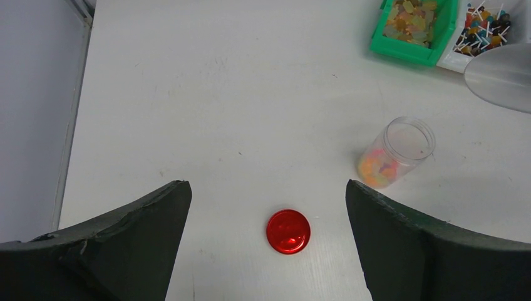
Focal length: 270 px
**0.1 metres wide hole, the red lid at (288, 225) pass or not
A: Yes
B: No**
A

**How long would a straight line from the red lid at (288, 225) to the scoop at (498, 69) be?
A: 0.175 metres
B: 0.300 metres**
B

